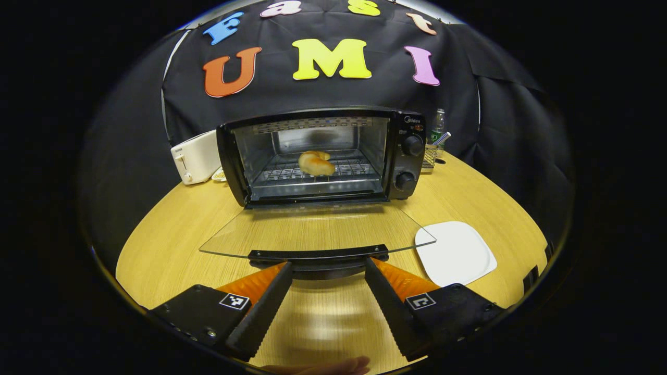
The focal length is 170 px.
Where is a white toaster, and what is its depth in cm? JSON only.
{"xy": [195, 155], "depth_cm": 35.7}
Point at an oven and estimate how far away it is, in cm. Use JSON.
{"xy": [262, 158], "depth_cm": 33.1}
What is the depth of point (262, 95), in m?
0.52
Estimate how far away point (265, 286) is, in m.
0.09
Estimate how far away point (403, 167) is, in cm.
23.8
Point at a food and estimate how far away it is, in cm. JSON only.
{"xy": [313, 164], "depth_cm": 27.6}
